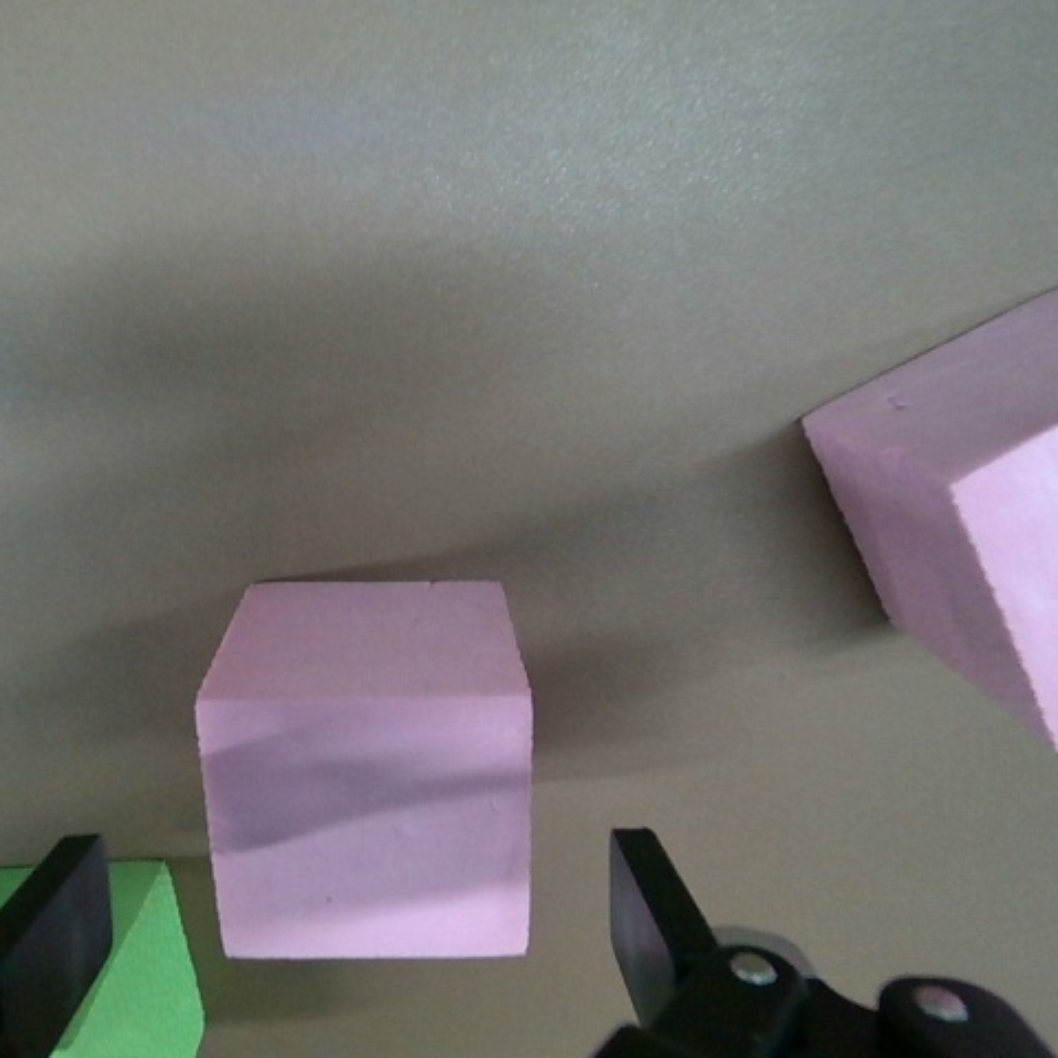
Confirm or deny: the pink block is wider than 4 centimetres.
Yep

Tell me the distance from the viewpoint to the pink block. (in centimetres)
Around 15.9 centimetres

